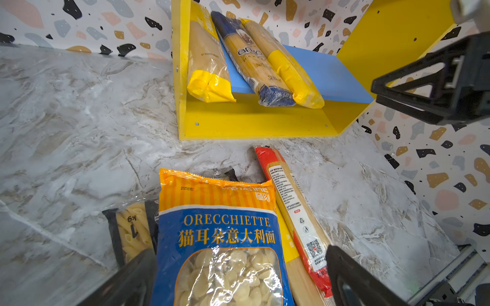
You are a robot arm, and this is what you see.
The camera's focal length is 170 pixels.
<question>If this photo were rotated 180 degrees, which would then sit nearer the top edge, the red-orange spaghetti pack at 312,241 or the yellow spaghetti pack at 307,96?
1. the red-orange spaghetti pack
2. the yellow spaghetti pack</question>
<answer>1</answer>
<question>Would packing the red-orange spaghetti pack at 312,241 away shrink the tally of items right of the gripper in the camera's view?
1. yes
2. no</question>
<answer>1</answer>
